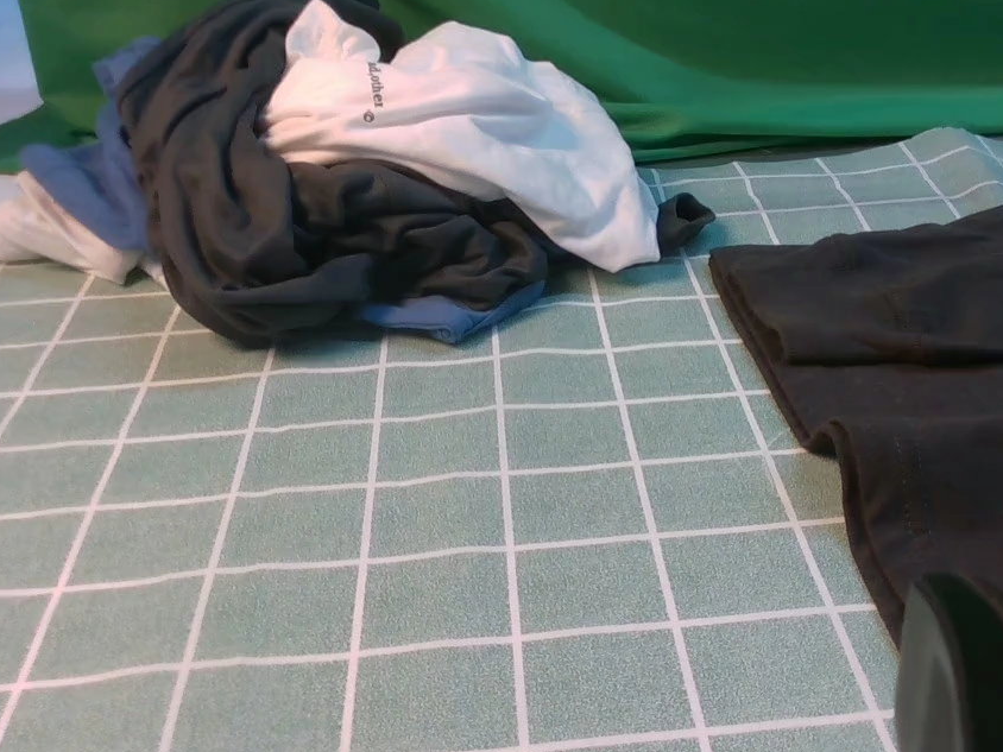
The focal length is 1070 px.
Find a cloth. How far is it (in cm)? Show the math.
Pixel: (470, 113)
Endpoints: (288, 60), (645, 184)
Size in pixels = sqrt((645 - 288)^2 + (184 - 60)^2) = 378 px
Actual size ≈ 17.4 cm
Distance = focal length * actual size / size in pixels = 1070 * 17.4 / 378 = 49.3 cm
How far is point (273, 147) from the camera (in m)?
0.468
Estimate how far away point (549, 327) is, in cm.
47.4
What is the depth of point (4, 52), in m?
0.843
